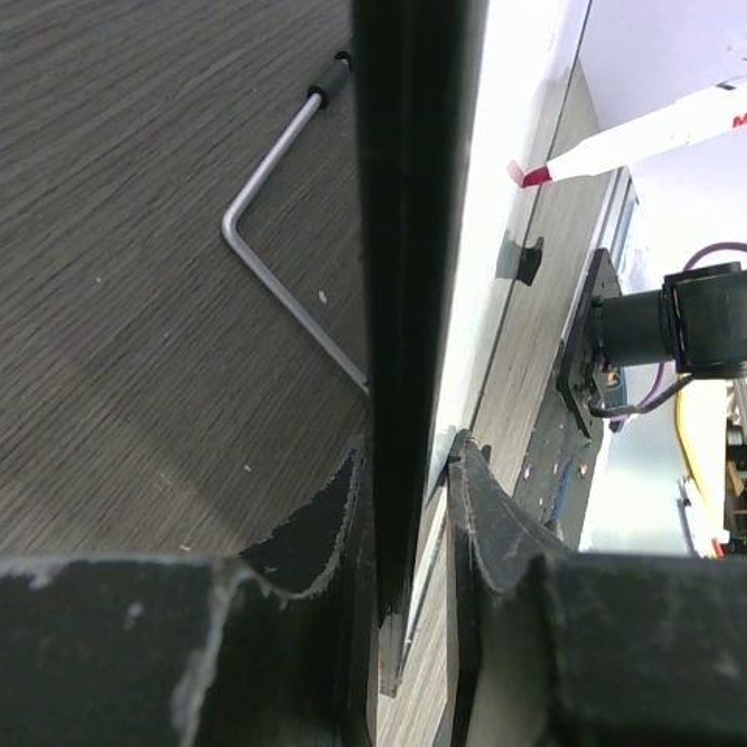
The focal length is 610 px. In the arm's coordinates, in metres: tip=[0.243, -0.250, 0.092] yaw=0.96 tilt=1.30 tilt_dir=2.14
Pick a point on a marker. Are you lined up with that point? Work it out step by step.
Marker: at (671, 122)
Going straight down, the gripper lands at: (196, 468)
Error right in the picture: about 0.004 m
Error up in the picture: about 0.066 m
Picture right, in the arm's axes = (cos(yaw), sin(yaw)) = (cos(0.96), sin(0.96)) = (0.574, 0.819)
Picture up, in the arm's axes = (-sin(yaw), cos(yaw)) = (-0.819, 0.574)
Move = error right * picture right + error up * picture up = 0.004 * (0.574, 0.819) + 0.066 * (-0.819, 0.574) = (-0.052, 0.041) m
Target = tip + move = (0.243, -0.250) + (-0.052, 0.041) = (0.191, -0.209) m
Distance to move = sqrt((-0.052)^2 + 0.041^2) = 0.066 m
Lined up (within 0.02 m)? 0.066 >= 0.02, so no
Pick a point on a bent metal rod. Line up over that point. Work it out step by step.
Bent metal rod: at (251, 259)
Going straight down, the gripper lands at: (196, 468)
Error right in the picture: about 0.016 m
Error up in the picture: about 0.078 m
Picture right, in the arm's axes = (cos(yaw), sin(yaw)) = (cos(0.96), sin(0.96)) = (0.574, 0.819)
Picture up, in the arm's axes = (-sin(yaw), cos(yaw)) = (-0.819, 0.574)
Move = error right * picture right + error up * picture up = 0.016 * (0.574, 0.819) + 0.078 * (-0.819, 0.574) = (-0.055, 0.058) m
Target = tip + move = (0.243, -0.250) + (-0.055, 0.058) = (0.188, -0.192) m
Distance to move = sqrt((-0.055)^2 + 0.058^2) = 0.080 m
Lined up to begin with (within 0.02 m)? 0.080 >= 0.02, so no
